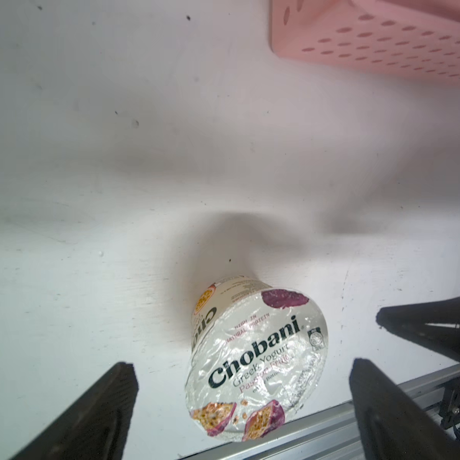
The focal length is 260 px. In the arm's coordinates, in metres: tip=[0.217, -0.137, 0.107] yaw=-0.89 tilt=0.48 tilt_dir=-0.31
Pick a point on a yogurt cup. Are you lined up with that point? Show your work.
Yogurt cup: pixel (261, 334)
Spot straight below the gripper: (213, 314)
Error right in the image ≈ 0.025 m
Error up in the image ≈ -0.014 m
Image right, in the arm's axes = (cos(yaw), sin(yaw)) = (cos(-0.89), sin(-0.89)) = (0.629, -0.777)
Image up, in the arm's axes = (-sin(yaw), cos(yaw)) = (0.777, 0.629)
Move = error right × image right + error up × image up = 0.025 × (0.629, -0.777) + (-0.014) × (0.777, 0.629) = (0.005, -0.028) m
New position = tip + move = (0.217, -0.137) + (0.005, -0.028) = (0.222, -0.165) m
Length of the move = √(0.005² + (-0.028)²) = 0.028 m
Lined up (within 0.02 m)? 0.028 ≥ 0.02, so no
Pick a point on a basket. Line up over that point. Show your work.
Basket: pixel (368, 35)
Spot straight below the gripper: (213, 314)
Error right in the image ≈ 0.086 m
Error up in the image ≈ 0.132 m
Image right, in the arm's axes = (cos(yaw), sin(yaw)) = (cos(-0.89), sin(-0.89)) = (0.629, -0.777)
Image up, in the arm's axes = (-sin(yaw), cos(yaw)) = (0.777, 0.629)
Move = error right × image right + error up × image up = 0.086 × (0.629, -0.777) + 0.132 × (0.777, 0.629) = (0.157, 0.016) m
New position = tip + move = (0.217, -0.137) + (0.157, 0.016) = (0.374, -0.121) m
Length of the move = √(0.157² + 0.016²) = 0.158 m
Lined up before the move (within 0.02 m)? 0.158 ≥ 0.02, so no
